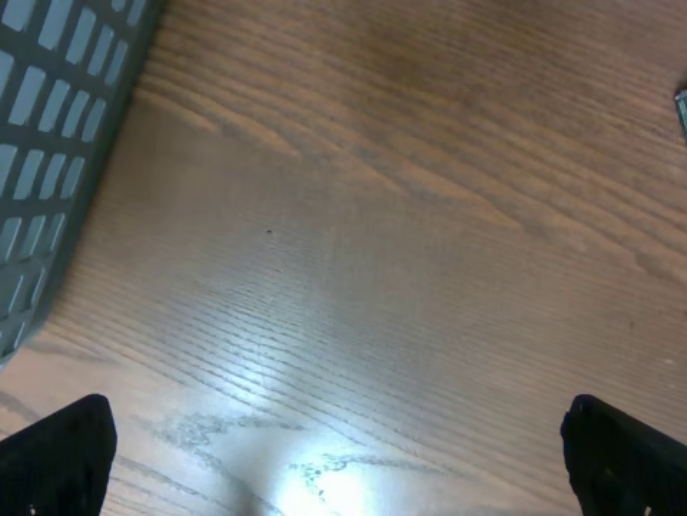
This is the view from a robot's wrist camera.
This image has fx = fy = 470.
Operator: Compute the depth of the spot at [296, 191] in camera coordinates. Tell me briefly.
Robot: About 323 millimetres.
Operator: Compute the depth of the spot at [238, 303] in camera coordinates. Tell me briefly.
Robot: About 330 millimetres.
Operator: Compute the depth of the spot at [414, 407] in camera coordinates. Tell me briefly.
Robot: About 334 millimetres.
Operator: Compute the depth of the spot at [401, 478] in camera coordinates. Tell me briefly.
Robot: About 338 millimetres.
